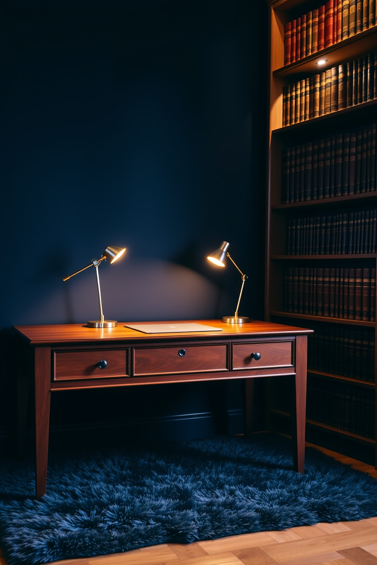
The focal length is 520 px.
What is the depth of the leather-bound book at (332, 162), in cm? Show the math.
Opposite edges: (333, 135), (331, 197)
Actual size ≈ 34.0 cm
Apparent size = √((333 − 331)² + (197 − 135)²) = 62 px
Depth = focal length × actual size / apparent size = 520 × 34.0 / 62 = 285.2 cm
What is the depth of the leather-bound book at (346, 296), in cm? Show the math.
Opposite edges: (346, 268), (345, 319)
Actual size ≈ 27.4 cm
Apparent size = √((346 − 345)² + (319 − 268)²) = 51 px
Depth = focal length × actual size / apparent size = 520 × 27.4 / 51 = 279.4 cm
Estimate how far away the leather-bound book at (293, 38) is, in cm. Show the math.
Opposite edges: (293, 20), (293, 62)
Actual size ≈ 25.4 cm
Apparent size = 62 − 20 = 42 px
Depth = focal length × actual size / apparent size = 520 × 25.4 / 42 = 314.5 cm
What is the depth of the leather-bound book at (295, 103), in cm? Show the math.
Opposite edges: (295, 82), (294, 123)
Actual size ≈ 24.0 cm
Apparent size = √((295 − 294)² + (123 − 82)²) = 41 px
Depth = focal length × actual size / apparent size = 520 × 24.0 / 41 = 304.4 cm
